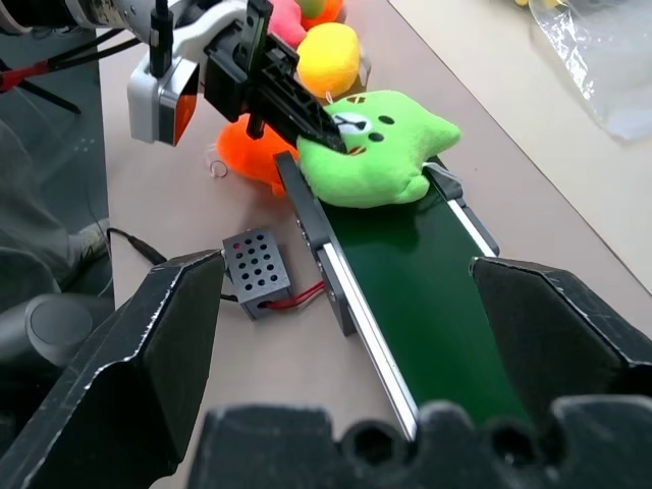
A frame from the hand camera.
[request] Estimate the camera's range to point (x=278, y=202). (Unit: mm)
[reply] 367 mm
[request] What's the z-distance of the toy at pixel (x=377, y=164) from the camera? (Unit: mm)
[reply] 247 mm
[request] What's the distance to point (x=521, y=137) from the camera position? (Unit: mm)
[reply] 384 mm
